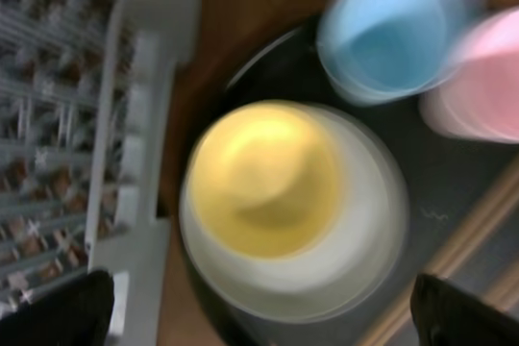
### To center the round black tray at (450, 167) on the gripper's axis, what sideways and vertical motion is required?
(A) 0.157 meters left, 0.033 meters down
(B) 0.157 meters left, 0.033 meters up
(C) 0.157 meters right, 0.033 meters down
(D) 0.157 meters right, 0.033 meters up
C

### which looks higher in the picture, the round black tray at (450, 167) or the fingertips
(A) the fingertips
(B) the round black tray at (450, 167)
B

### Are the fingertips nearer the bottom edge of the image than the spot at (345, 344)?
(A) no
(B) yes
A

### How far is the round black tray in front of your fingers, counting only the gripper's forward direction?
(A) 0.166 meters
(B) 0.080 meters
A

